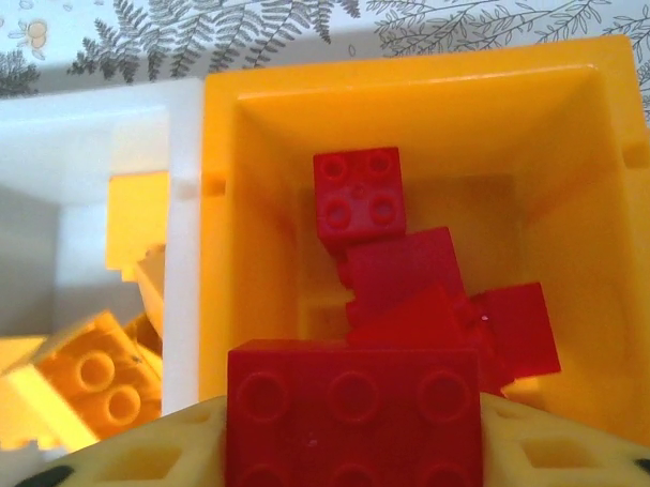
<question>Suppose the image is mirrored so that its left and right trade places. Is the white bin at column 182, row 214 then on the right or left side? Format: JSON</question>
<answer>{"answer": "right"}</answer>
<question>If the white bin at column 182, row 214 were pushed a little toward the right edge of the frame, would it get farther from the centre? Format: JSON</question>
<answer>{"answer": "no"}</answer>
